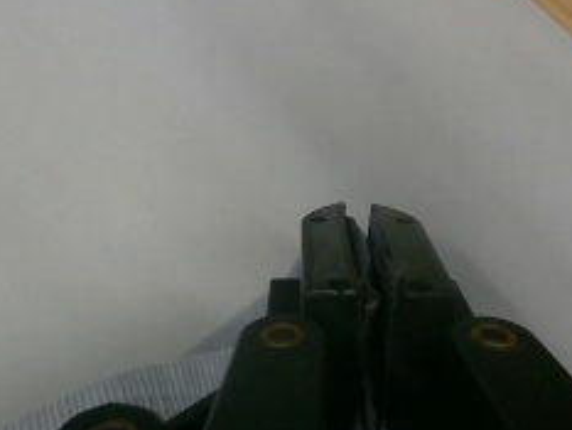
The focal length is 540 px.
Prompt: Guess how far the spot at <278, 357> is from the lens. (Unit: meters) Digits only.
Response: 0.068

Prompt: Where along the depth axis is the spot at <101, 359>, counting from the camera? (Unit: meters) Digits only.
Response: 0.109

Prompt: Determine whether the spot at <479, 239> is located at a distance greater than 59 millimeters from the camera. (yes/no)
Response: yes

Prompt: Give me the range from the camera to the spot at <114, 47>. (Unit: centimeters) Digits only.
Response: 15.0

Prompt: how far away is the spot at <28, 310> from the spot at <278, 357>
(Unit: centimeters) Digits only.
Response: 7.0

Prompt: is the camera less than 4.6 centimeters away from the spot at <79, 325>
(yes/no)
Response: no

